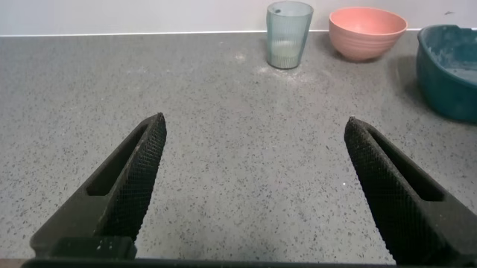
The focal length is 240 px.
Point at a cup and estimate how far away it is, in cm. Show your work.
Location: (289, 33)
Endpoints: (267, 30), (306, 38)
Apparent size = √((306 - 267)² + (38 - 30)²) = 40 px
Actual size ≈ 7.6 cm
Depth = focal length × actual size / apparent size = 240 × 7.6 / 40 = 45.6 cm
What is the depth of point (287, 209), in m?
0.279
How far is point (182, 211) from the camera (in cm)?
28.1
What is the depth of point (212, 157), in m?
0.337
